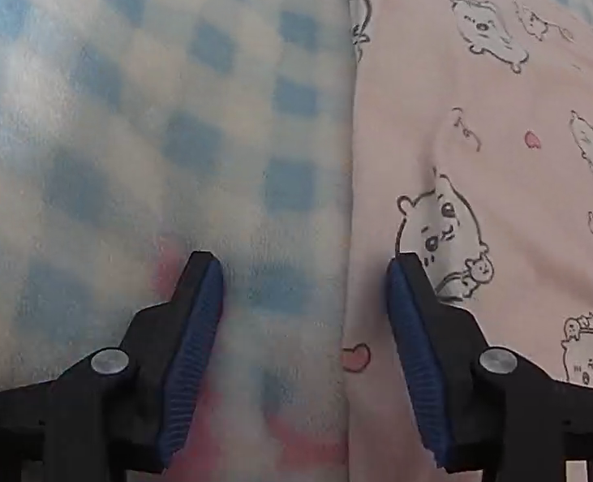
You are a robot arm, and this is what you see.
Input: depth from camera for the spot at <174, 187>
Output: Its depth is about 10.8 centimetres.
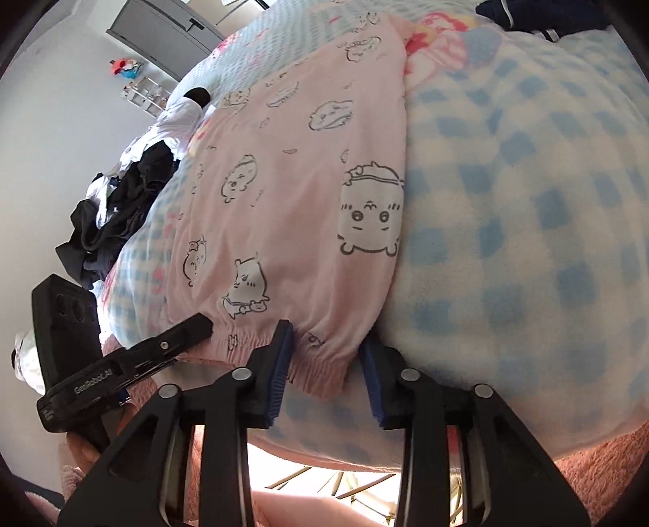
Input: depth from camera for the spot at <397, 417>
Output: Its depth is about 6.1 centimetres.
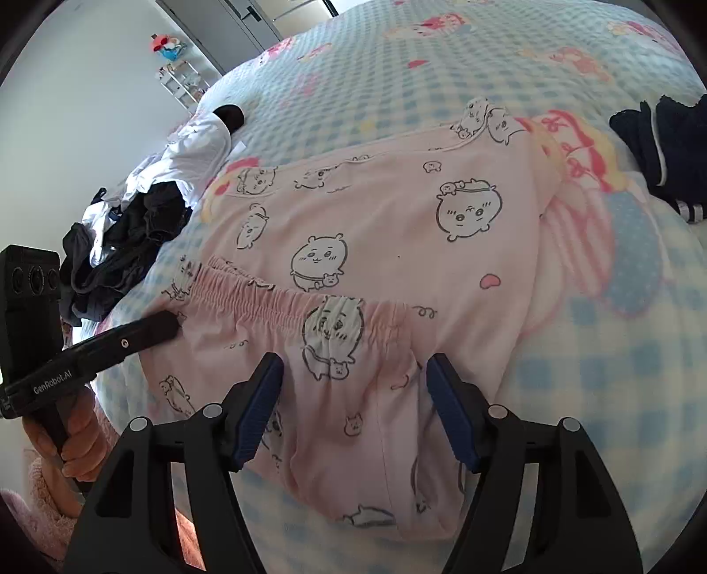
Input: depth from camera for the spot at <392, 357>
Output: Its depth is about 10.9 centimetres.
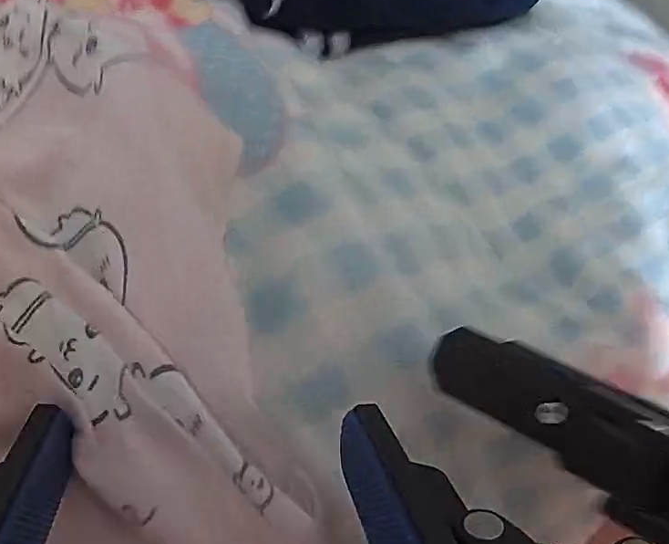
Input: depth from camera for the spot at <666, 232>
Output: Its depth is about 29.7 centimetres.
